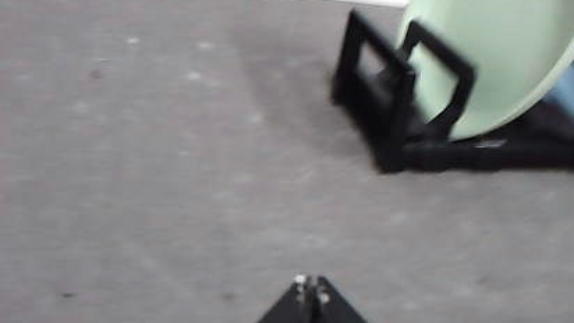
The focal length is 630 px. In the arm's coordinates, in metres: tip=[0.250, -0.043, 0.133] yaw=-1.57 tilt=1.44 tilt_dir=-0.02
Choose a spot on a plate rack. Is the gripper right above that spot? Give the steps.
Plate rack: pixel (392, 107)
Spot straight below the gripper: below the image
Gap right in the image ≈ 0.068 m
Gap up in the image ≈ 0.300 m
Image right, in the arm's axes = (cos(yaw), sin(yaw)) = (cos(-1.57), sin(-1.57)) = (0.001, -1.000)
Image up, in the arm's axes = (-sin(yaw), cos(yaw)) = (1.000, 0.001)
Move = gap right · image right + gap up · image up = 0.068 · (0.001, -1.000) + 0.300 · (1.000, 0.001) = (0.300, -0.068) m
Target = tip + move = (0.250, -0.043) + (0.300, -0.068) = (0.550, -0.111) m
Length of the move = √(0.300² + (-0.068)²) = 0.308 m
Lined up (within 0.02 m)? 0.308 ≥ 0.02, so no
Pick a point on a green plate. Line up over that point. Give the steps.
Green plate: pixel (510, 3)
Spot straight below the gripper: below the image
Gap right in the image ≈ 0.148 m
Gap up in the image ≈ 0.370 m
Image right, in the arm's axes = (cos(yaw), sin(yaw)) = (cos(-1.57), sin(-1.57)) = (0.001, -1.000)
Image up, in the arm's axes = (-sin(yaw), cos(yaw)) = (1.000, 0.001)
Move = gap right · image right + gap up · image up = 0.148 · (0.001, -1.000) + 0.370 · (1.000, 0.001) = (0.370, -0.148) m
Target = tip + move = (0.250, -0.043) + (0.370, -0.148) = (0.620, -0.191) m
Length of the move = √(0.370² + (-0.148)²) = 0.399 m
Lined up already (within 0.02 m)? 0.399 ≥ 0.02, so no
